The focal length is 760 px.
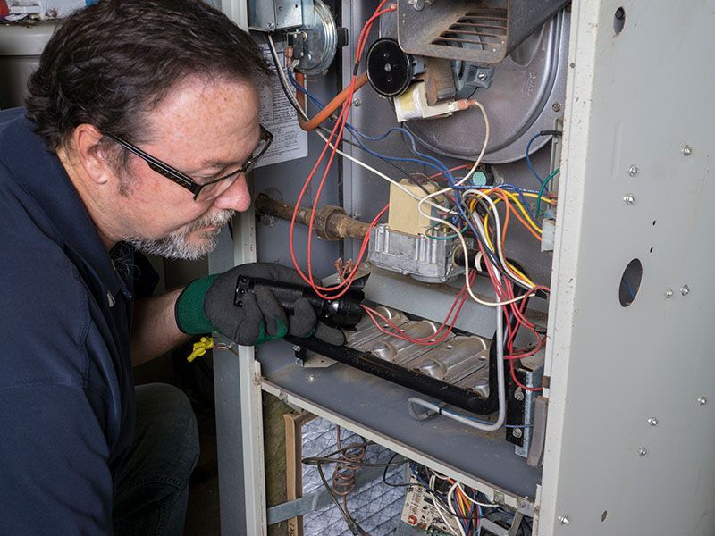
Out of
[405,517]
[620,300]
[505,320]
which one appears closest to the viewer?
[620,300]

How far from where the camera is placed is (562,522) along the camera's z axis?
0.99 meters

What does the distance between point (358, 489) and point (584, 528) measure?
736mm

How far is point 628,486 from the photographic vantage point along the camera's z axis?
111 centimetres

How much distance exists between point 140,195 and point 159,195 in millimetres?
28

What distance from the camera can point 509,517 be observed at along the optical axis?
5.00 feet

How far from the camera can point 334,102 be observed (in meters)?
1.22

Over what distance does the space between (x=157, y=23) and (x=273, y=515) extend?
1.00 m

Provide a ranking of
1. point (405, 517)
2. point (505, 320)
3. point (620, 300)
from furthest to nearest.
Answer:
point (405, 517)
point (505, 320)
point (620, 300)

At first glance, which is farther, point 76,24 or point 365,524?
point 365,524

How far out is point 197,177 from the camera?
1.10 m

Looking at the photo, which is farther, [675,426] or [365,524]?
[365,524]

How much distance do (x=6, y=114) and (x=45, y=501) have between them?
0.72 meters

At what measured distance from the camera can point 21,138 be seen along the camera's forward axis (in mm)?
1087

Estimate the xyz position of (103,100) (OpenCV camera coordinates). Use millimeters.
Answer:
(-349, -230, 1043)

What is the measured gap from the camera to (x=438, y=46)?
103 cm

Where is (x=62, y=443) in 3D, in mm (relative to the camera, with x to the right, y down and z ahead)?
(-349, 207, 896)

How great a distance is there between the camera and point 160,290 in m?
2.41

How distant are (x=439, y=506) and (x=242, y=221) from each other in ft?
2.36

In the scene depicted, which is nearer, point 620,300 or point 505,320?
point 620,300

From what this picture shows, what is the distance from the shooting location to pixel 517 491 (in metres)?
1.05

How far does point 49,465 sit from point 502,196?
2.26 ft

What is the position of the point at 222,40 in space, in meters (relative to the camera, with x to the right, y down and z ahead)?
(-0.19, -0.32, 1.07)
